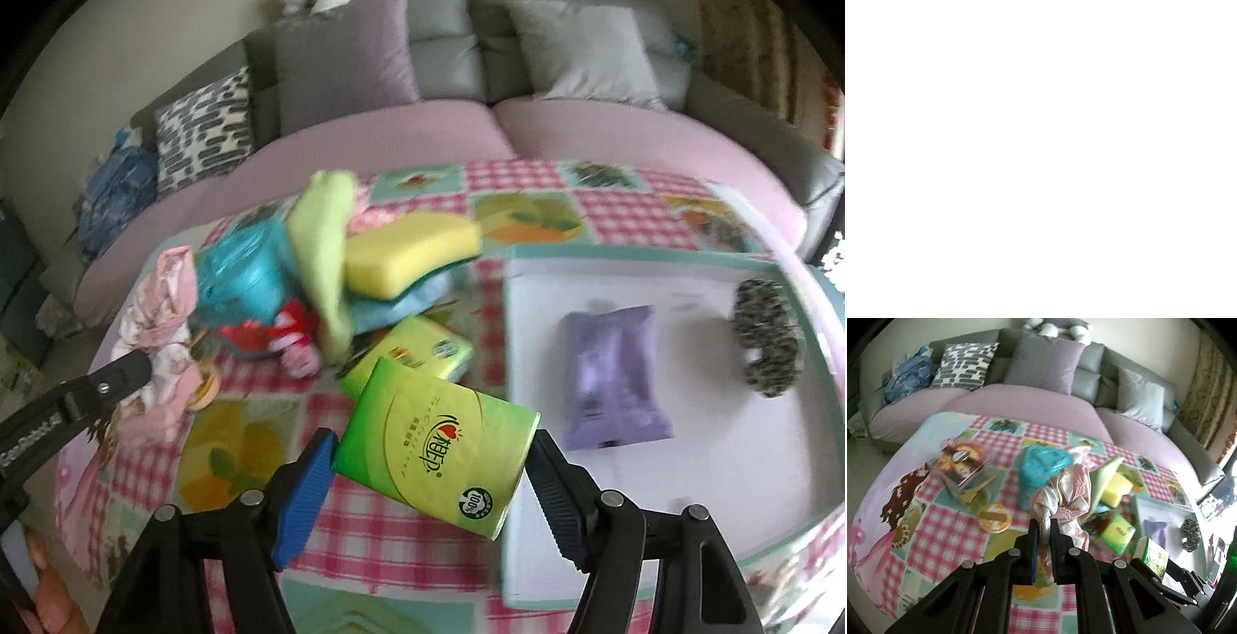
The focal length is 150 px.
foreground pick, the pink-and-white cloth at (1066, 493) vs the patchwork blanket at (949, 536): the pink-and-white cloth
the point at (1079, 393) depth estimate: 0.836 m
the yellow sponge at (1118, 492) depth: 0.230 m
distance camera to the teal container at (1039, 473): 0.192 m
the point at (1133, 372)/the point at (1118, 506) closer to camera: the point at (1118, 506)
the point at (958, 505) depth (from camera): 0.232 m
nearer the camera, the point at (1003, 467) or the point at (950, 496): the point at (950, 496)
the point at (1126, 378) z-depth: 0.682 m
